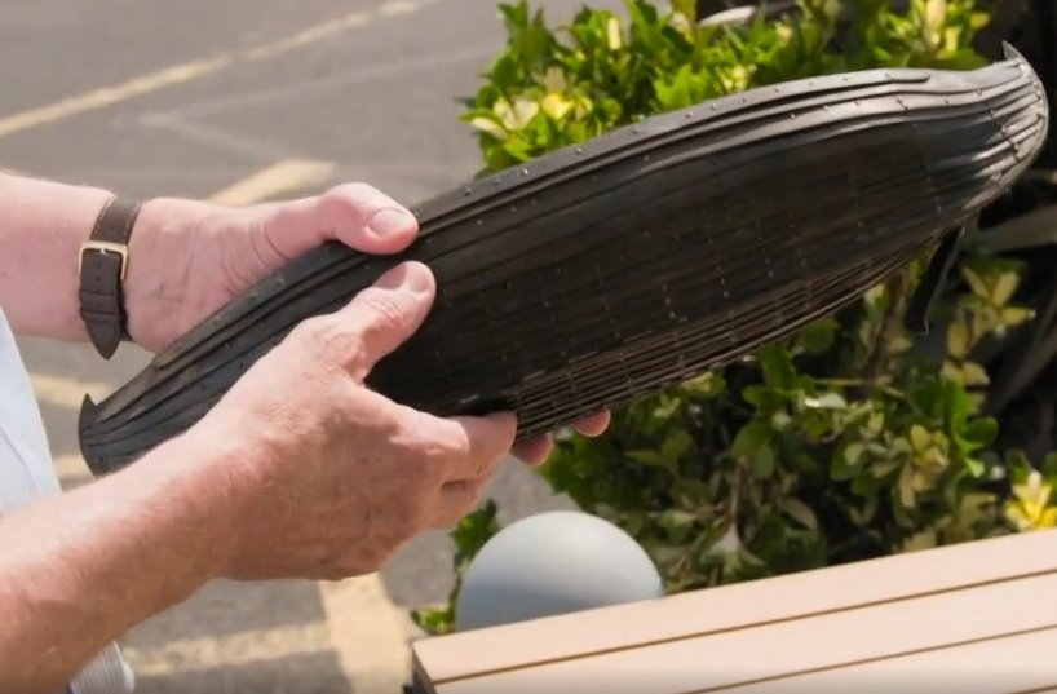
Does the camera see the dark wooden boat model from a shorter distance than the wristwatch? yes
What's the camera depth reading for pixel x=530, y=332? 83.4 cm
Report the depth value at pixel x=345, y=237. 86.0 cm
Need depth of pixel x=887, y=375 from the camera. 126.8 cm
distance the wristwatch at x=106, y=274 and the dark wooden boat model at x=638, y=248 25.1 cm
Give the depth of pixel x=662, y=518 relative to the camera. 126.6 cm
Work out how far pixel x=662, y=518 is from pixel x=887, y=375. 14.8 cm
